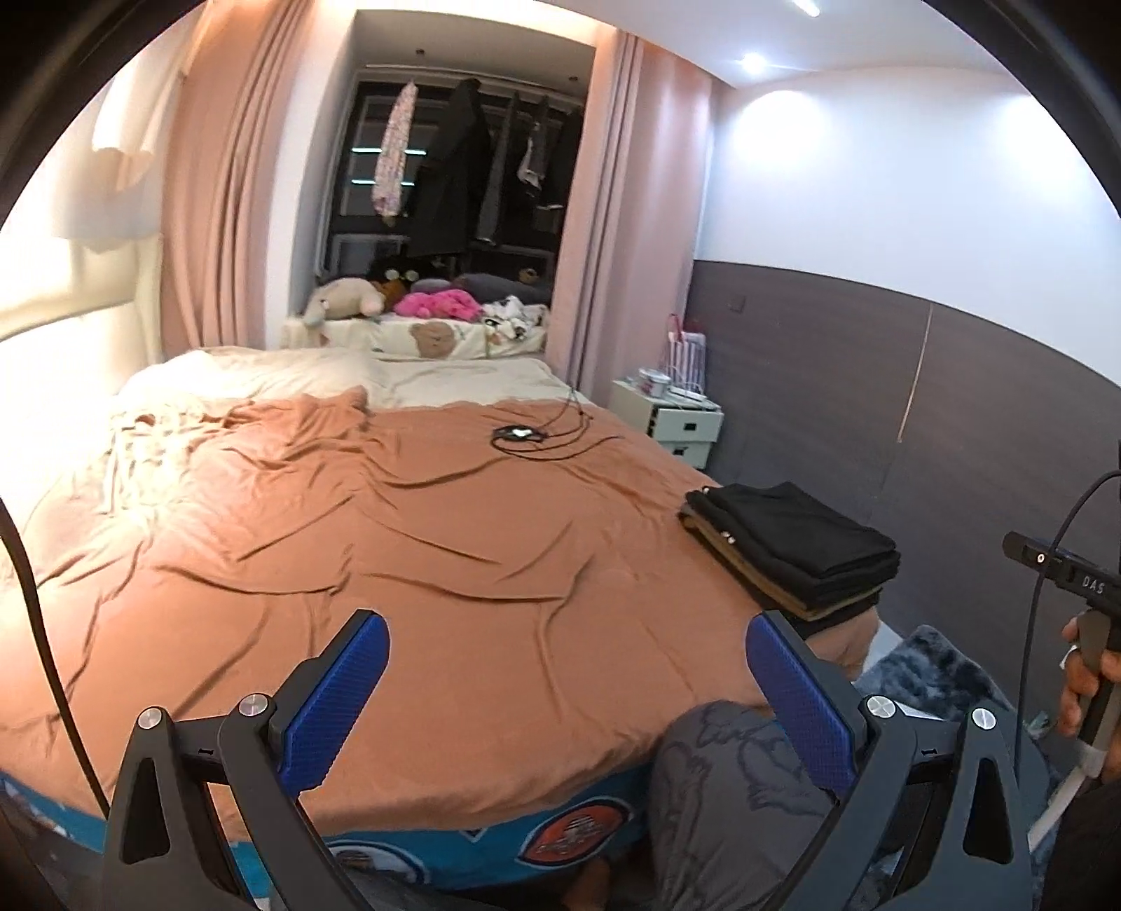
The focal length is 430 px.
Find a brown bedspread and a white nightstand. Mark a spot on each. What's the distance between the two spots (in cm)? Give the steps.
Brown bedspread: pixel (551, 605), depth ≈ 54.0 cm
White nightstand: pixel (686, 428), depth ≈ 182.9 cm
Offset in the image plane ≈ 69.4 cm
Depth offset = 182.9 - 54.0 = 128.9 cm
Distance = sqrt(offset in the image plane^2 + depth offset^2) = sqrt(69.4^2 + 128.9^2) = 146.4 cm
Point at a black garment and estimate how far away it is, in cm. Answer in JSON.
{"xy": [445, 200], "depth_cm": 168.1}
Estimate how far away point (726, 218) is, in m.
1.73
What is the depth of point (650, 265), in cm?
180.9
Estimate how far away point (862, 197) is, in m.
1.07
